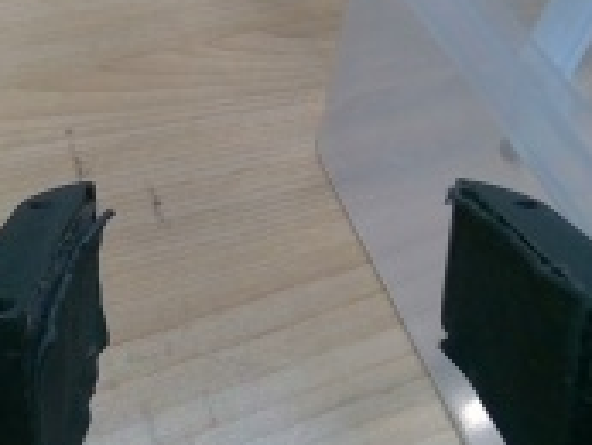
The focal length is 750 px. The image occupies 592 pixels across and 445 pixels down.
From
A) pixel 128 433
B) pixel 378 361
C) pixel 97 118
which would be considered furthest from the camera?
pixel 97 118

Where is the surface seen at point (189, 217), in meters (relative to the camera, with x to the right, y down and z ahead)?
(-0.034, -0.002, 0.231)

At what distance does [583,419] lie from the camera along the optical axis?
8.0 cm

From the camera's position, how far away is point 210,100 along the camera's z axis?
0.847 ft

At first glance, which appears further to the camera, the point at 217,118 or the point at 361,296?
the point at 217,118

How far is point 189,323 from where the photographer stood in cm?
21.1

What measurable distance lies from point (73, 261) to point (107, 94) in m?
0.182

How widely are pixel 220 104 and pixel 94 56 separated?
0.051m

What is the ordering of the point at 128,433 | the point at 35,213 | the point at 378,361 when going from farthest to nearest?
1. the point at 378,361
2. the point at 128,433
3. the point at 35,213

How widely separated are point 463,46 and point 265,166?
0.352ft

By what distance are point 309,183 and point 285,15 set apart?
0.081m

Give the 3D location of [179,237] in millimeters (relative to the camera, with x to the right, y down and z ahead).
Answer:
(-36, 5, 226)

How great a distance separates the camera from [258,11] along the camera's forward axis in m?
0.288

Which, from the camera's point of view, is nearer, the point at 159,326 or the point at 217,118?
the point at 159,326

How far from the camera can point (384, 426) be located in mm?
202

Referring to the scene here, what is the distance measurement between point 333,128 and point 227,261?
0.173ft

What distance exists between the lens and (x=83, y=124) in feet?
0.804

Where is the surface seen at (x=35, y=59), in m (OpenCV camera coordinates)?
(-0.095, -0.059, 0.259)

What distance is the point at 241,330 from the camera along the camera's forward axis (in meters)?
0.212

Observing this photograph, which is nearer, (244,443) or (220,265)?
(244,443)

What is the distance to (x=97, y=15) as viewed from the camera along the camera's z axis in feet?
0.903

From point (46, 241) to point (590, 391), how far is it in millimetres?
60

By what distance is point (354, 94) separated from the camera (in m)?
0.214
